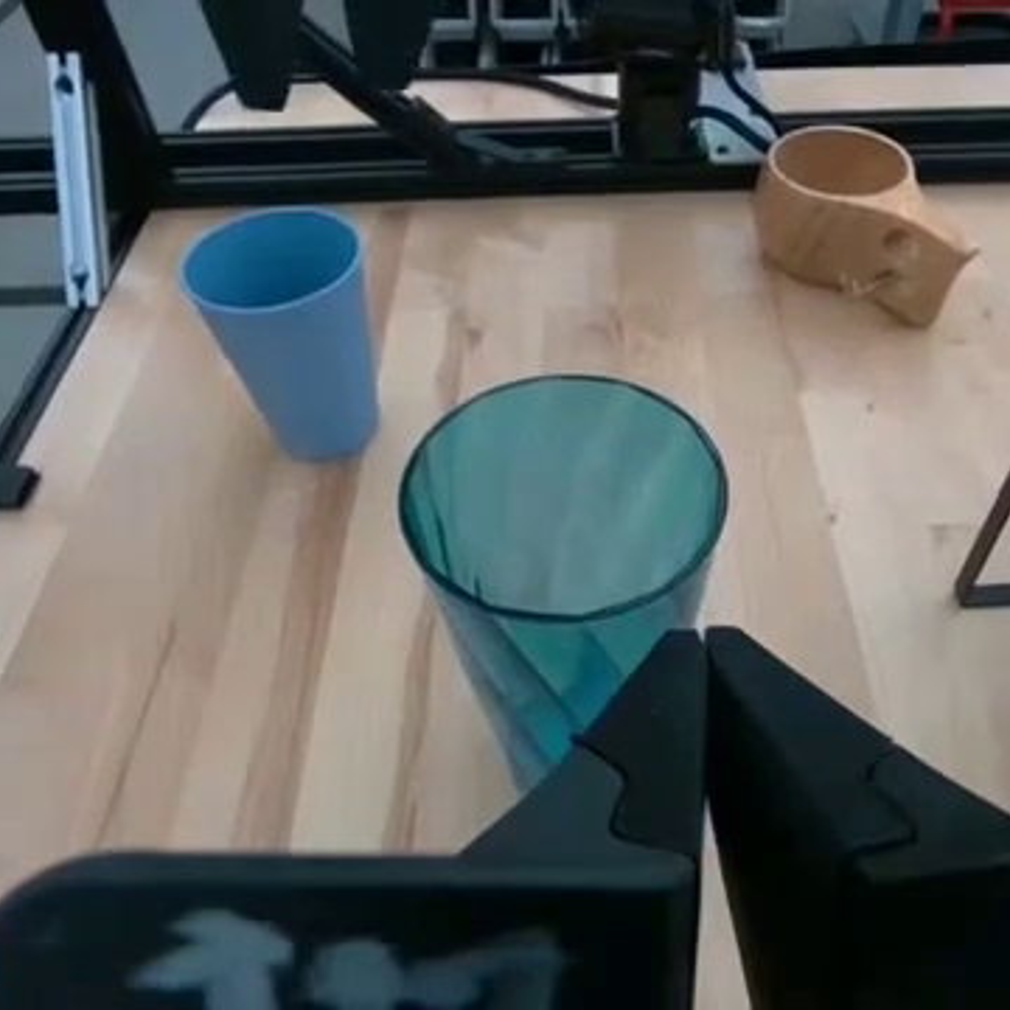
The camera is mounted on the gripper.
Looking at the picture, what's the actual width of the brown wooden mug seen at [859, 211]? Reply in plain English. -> For the brown wooden mug seen at [859, 211], the width is 13.3 cm.
